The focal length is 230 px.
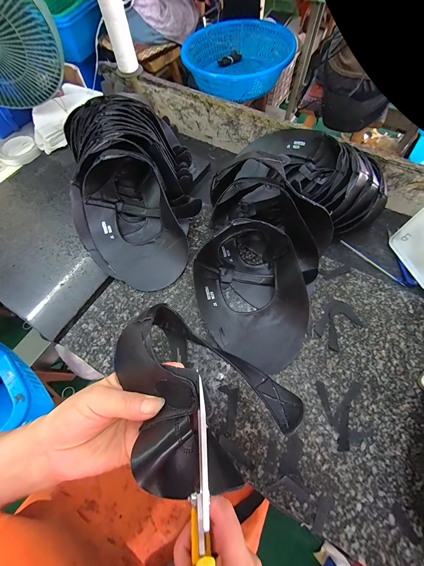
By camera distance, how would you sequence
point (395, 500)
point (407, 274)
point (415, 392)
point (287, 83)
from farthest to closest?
point (287, 83) → point (407, 274) → point (415, 392) → point (395, 500)

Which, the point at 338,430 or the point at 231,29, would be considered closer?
the point at 338,430

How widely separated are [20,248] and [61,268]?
10.5 centimetres

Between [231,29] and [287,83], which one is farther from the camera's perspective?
[287,83]

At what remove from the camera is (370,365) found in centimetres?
33.2

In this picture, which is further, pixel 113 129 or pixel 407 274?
pixel 407 274

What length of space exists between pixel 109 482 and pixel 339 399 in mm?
360

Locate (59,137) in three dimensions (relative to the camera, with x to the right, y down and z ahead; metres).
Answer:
(-0.359, -0.342, 0.547)

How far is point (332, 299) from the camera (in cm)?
37.5

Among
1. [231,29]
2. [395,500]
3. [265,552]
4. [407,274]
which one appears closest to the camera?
[395,500]

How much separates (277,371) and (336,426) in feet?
0.31

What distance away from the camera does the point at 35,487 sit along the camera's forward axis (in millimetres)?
202

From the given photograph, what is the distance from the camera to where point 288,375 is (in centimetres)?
32.8

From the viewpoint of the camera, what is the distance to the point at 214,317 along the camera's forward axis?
0.35m

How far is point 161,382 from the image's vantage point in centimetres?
19.0

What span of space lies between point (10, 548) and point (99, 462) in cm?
9.4

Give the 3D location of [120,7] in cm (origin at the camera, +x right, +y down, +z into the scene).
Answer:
(-17.5, -52.8, 44.8)

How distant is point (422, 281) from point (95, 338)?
0.54 metres

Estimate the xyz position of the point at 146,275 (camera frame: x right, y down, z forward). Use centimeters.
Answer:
(-11.3, -1.3, 40.0)

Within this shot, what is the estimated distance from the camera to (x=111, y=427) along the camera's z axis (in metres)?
0.21

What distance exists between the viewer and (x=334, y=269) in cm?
39.9

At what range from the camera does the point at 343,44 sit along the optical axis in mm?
884

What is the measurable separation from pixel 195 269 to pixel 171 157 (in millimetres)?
223
